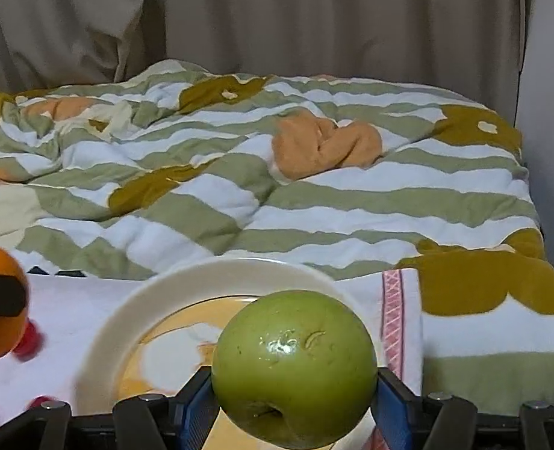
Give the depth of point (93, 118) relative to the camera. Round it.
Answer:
Roughly 109 centimetres
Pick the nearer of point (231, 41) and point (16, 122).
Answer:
Point (16, 122)
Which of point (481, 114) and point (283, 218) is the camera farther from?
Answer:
Point (481, 114)
